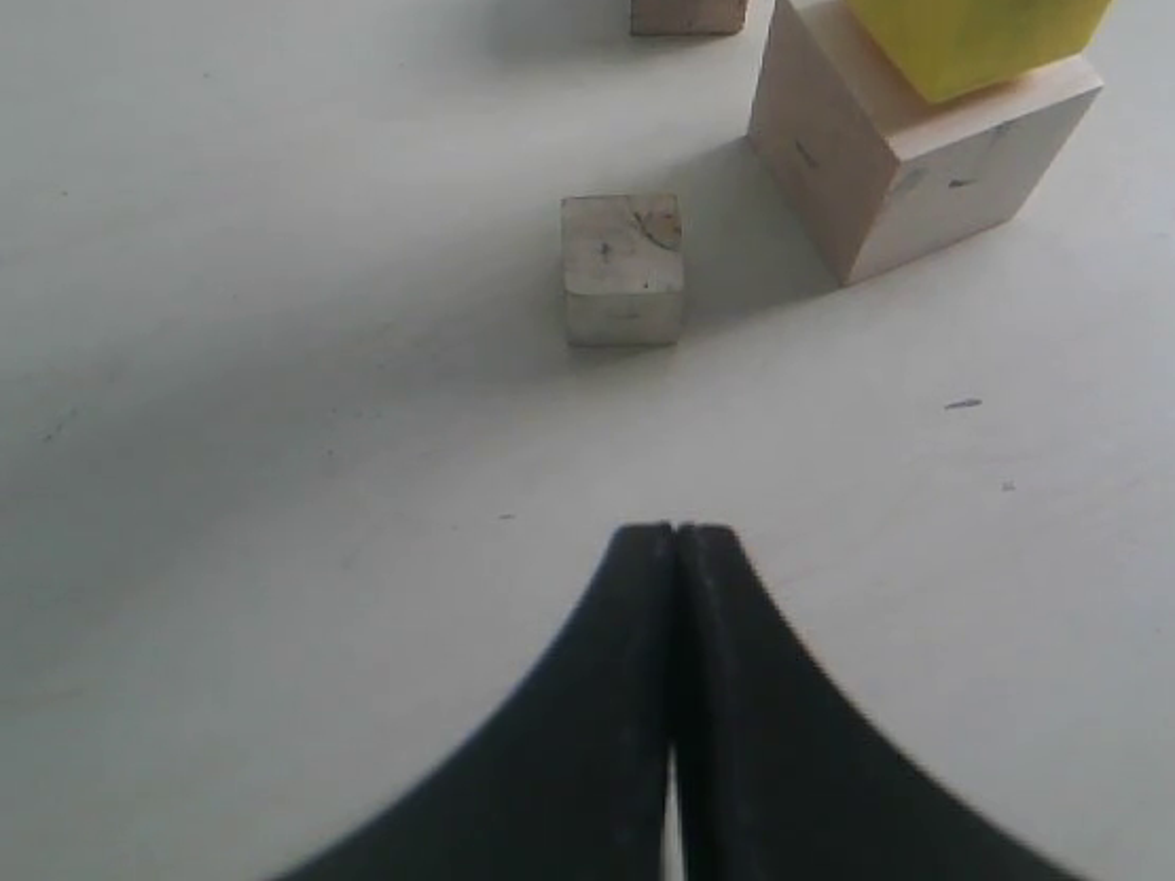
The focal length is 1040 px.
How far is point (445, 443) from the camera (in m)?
0.352
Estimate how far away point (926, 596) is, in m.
0.339
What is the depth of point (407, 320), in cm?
37.2
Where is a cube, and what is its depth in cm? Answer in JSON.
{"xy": [892, 176], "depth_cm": 32.8}
